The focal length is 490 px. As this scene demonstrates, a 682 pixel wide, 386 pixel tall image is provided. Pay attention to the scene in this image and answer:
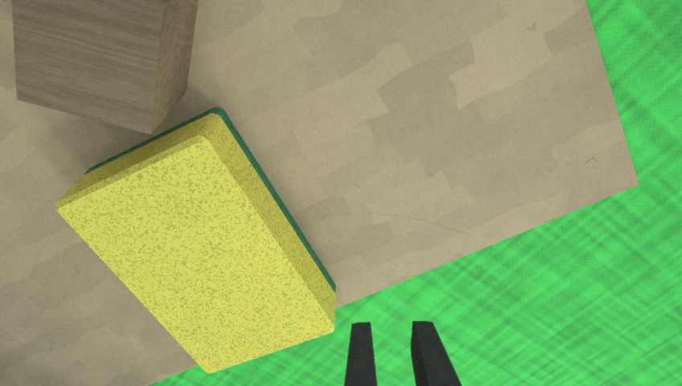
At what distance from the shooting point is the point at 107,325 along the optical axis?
26.6 cm

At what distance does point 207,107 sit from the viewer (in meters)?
0.201

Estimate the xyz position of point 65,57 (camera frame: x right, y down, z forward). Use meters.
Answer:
(-0.084, -0.041, 0.149)

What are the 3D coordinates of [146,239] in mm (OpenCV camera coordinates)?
(-78, 19, 197)

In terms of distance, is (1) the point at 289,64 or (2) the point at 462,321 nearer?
(1) the point at 289,64

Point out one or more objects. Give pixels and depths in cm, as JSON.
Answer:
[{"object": "block", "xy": [104, 57], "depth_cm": 14.9}, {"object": "sponge", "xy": [204, 243], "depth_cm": 19.7}]

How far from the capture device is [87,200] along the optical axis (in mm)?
187

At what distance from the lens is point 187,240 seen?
0.197 metres

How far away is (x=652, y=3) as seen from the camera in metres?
0.181

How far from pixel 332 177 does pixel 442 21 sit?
79 mm

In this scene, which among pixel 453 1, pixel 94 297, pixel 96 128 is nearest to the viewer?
pixel 453 1

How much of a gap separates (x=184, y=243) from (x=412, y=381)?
16.8cm

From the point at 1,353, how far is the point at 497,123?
0.294 meters

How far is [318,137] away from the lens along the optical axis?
20.7 centimetres

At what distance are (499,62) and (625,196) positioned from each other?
0.305ft

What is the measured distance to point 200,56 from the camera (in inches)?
7.49

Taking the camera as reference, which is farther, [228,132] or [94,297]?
[94,297]

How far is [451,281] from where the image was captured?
0.824 feet
